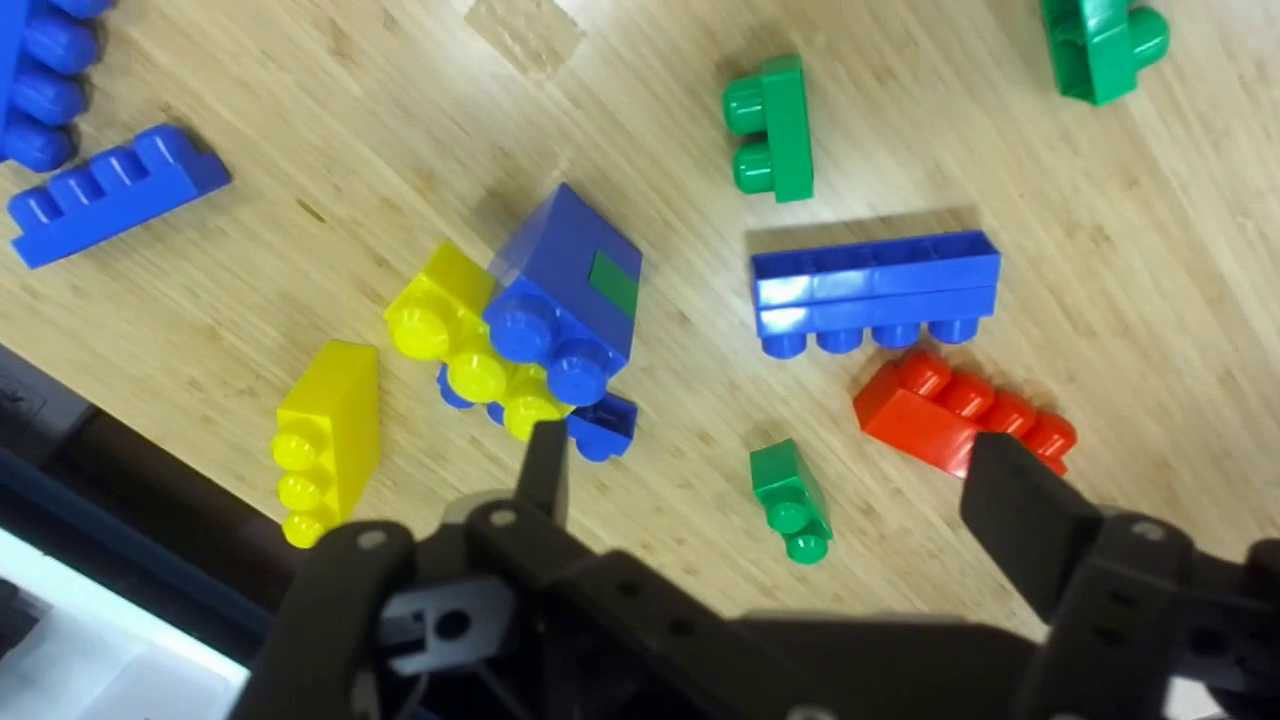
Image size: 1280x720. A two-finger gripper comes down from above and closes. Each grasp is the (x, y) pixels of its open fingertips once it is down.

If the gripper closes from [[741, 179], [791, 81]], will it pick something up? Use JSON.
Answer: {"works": false, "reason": "too_narrow"}

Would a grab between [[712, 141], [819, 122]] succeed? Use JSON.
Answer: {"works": true}

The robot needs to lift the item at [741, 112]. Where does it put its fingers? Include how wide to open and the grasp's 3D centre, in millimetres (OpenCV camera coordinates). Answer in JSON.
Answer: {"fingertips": [[707, 137], [823, 115]], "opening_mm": 59, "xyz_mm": [64, -121, 373]}

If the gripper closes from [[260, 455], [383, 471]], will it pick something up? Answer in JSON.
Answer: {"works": true}

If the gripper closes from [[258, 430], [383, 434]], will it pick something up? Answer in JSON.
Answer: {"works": true}

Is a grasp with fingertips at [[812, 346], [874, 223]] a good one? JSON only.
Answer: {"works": true}

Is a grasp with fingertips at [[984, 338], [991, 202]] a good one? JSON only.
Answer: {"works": false, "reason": "off_balance"}

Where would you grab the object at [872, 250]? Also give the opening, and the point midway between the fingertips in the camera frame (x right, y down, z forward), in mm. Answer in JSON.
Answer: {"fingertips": [[865, 226], [865, 347]], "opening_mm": 79, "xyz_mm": [130, -43, 420]}

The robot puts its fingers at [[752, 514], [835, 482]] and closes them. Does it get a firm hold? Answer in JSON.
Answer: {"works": true}

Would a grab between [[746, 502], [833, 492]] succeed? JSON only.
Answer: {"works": true}

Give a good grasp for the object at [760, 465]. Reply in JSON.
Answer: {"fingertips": [[757, 513], [830, 488]]}

